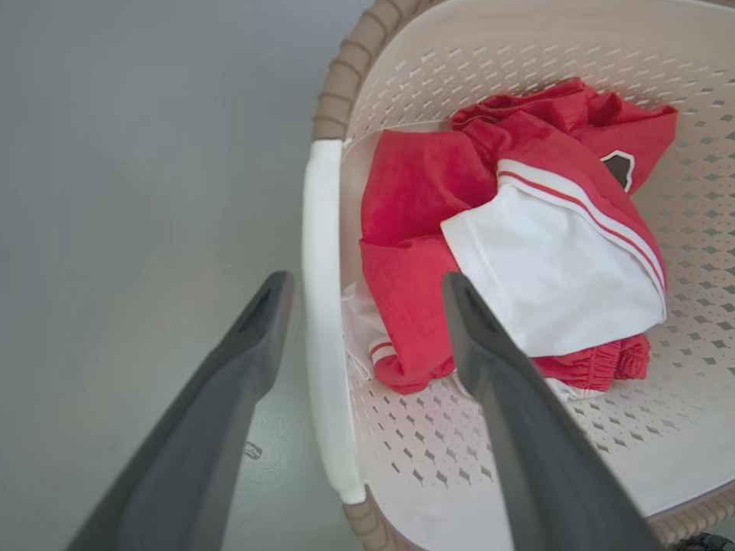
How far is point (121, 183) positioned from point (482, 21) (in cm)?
20.5

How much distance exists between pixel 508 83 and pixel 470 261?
99 millimetres

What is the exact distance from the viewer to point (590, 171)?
0.673 ft

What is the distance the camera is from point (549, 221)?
0.192 metres

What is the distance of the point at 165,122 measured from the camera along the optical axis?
21.3 centimetres

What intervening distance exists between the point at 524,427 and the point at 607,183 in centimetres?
19.6

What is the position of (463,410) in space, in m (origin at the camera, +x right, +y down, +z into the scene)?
(0.056, 0.079, 0.226)

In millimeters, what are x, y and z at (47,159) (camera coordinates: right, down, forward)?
(-180, -65, 198)

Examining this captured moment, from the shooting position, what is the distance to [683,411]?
0.696ft

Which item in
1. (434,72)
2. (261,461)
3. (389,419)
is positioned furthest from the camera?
(261,461)

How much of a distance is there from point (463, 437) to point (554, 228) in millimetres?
120

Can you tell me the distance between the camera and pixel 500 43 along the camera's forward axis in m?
0.164

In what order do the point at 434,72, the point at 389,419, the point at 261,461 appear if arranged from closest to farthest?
the point at 434,72 < the point at 389,419 < the point at 261,461

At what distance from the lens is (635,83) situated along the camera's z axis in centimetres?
20.7

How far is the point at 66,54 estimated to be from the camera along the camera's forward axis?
19.2 cm

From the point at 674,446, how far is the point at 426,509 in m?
0.138

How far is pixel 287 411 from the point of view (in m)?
0.256

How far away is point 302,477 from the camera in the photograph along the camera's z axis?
263 millimetres

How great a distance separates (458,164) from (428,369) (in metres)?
0.106

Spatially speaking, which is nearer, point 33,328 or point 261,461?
point 33,328

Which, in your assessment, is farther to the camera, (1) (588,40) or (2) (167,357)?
(2) (167,357)

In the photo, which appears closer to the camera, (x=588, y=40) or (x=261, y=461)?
(x=588, y=40)

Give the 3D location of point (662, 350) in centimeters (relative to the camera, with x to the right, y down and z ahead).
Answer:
(18.9, 4.8, 24.5)
